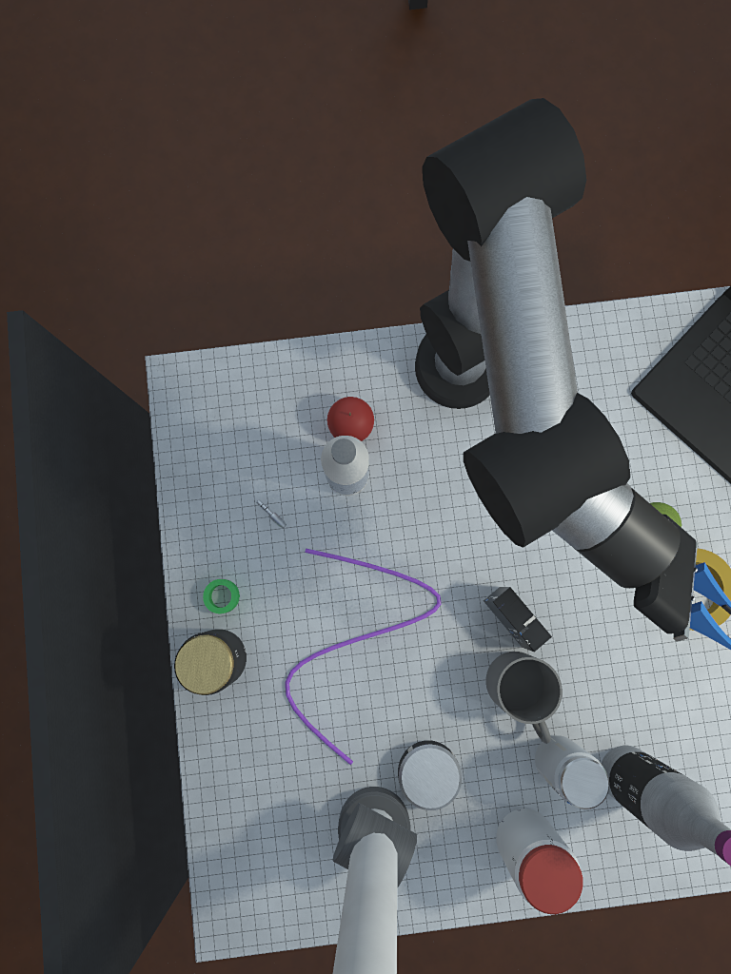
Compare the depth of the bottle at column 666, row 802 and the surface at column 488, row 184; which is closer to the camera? surface at column 488, row 184
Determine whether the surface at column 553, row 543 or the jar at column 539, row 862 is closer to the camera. jar at column 539, row 862
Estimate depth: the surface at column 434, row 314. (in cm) 84.6
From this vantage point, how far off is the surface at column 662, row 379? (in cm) 106.3
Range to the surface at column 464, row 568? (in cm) 103.6
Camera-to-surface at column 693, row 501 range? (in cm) 104.9
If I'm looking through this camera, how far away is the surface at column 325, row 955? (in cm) 171.2
